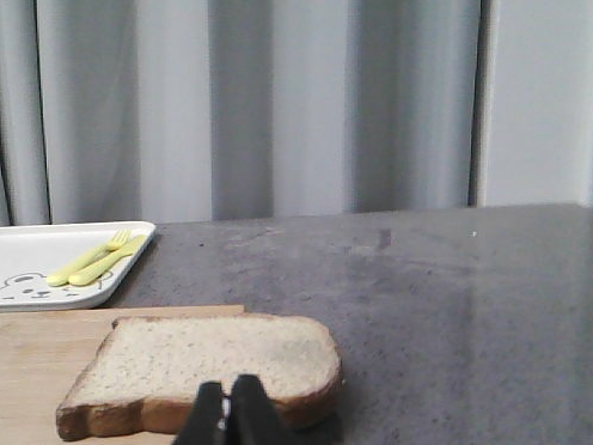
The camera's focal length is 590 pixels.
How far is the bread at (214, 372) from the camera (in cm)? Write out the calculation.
Physical size ≈ 13.7 cm
Opposite edges: (77, 380), (339, 365)
Size in pixels = √((339 − 77)² + (380 − 365)²) = 262 px
Depth = focal length × physical size / size in pixels = 590 × 13.7 / 262 = 30.9 cm
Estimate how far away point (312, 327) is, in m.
0.352
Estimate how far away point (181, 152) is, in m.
0.781
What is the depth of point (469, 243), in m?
0.603
